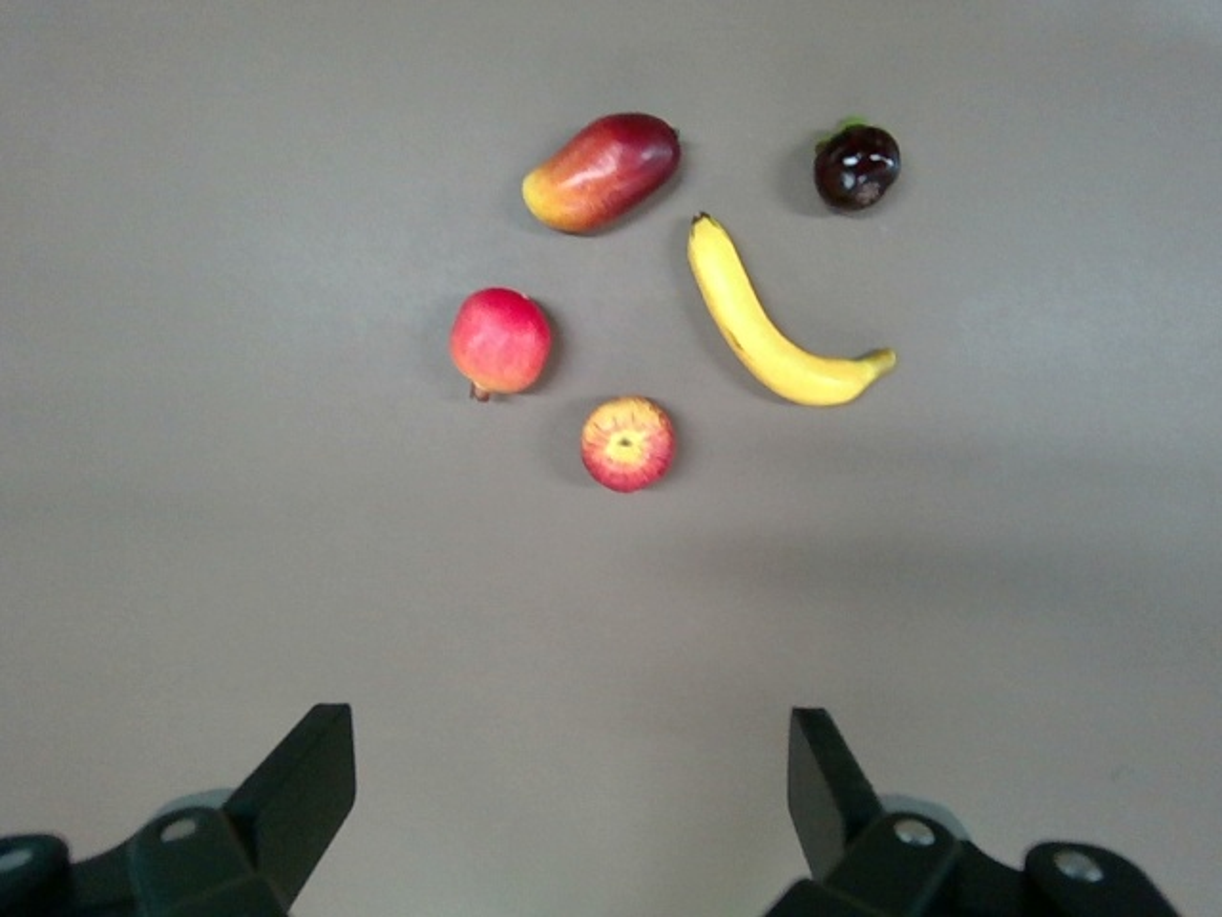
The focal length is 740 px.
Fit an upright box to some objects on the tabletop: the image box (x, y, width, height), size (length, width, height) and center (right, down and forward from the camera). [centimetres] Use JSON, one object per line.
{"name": "yellow banana", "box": [687, 212, 208, 195], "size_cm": [18.9, 7.7, 3.8], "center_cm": [12.5, -10.3, 57.8]}

